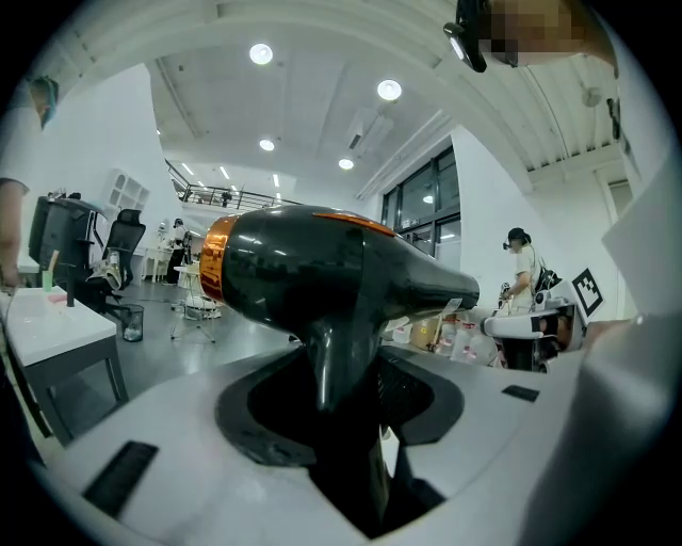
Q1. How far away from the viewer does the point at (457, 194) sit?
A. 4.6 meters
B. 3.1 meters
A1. B

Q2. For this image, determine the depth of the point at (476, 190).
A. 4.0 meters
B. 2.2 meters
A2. B

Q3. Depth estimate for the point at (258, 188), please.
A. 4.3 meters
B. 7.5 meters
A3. B

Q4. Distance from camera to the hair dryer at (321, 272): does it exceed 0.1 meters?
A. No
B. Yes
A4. A

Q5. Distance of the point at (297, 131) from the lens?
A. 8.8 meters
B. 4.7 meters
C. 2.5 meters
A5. B

